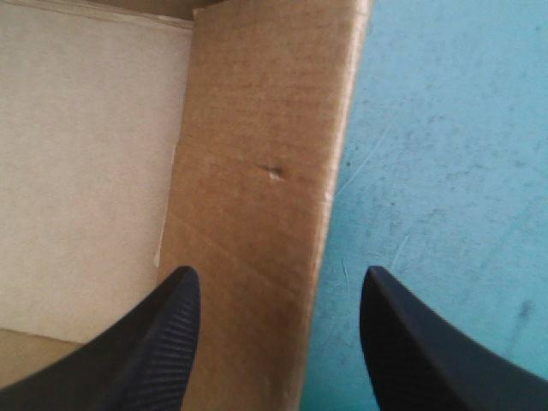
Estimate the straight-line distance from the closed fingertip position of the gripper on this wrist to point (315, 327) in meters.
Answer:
0.112

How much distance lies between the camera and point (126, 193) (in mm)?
222

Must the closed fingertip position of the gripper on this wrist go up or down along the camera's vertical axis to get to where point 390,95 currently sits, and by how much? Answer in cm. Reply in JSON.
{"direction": "up", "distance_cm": 7.8}

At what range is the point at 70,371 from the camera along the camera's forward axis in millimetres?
70

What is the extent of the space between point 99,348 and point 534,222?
217 mm

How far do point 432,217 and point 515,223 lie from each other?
0.137ft

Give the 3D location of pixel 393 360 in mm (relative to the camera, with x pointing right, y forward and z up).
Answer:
(26, 94, -39)

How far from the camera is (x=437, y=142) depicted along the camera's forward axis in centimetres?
21.7

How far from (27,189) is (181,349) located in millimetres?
165

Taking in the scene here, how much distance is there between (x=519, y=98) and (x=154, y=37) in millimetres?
187

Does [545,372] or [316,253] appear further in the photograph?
[545,372]

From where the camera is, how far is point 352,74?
0.105 metres

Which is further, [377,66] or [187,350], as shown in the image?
[377,66]

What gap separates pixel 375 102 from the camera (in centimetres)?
21.7

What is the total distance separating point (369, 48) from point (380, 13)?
1.8 centimetres

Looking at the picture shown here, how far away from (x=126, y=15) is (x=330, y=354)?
205 millimetres

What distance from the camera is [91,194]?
22.2cm

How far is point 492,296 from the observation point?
0.220m

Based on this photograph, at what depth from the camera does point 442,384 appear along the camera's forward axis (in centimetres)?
6.8

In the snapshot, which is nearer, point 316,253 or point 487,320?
point 316,253

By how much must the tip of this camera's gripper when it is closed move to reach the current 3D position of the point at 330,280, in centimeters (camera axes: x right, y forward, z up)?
(2.9, 10.1, -1.8)

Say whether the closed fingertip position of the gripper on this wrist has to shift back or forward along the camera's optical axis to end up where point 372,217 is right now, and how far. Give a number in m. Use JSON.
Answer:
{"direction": "forward", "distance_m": 0.098}

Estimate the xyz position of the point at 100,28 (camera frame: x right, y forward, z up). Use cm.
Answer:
(-8.8, 21.7, 8.0)

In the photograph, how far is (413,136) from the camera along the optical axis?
0.217 metres

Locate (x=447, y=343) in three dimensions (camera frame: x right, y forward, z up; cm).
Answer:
(3.3, 8.0, -3.0)
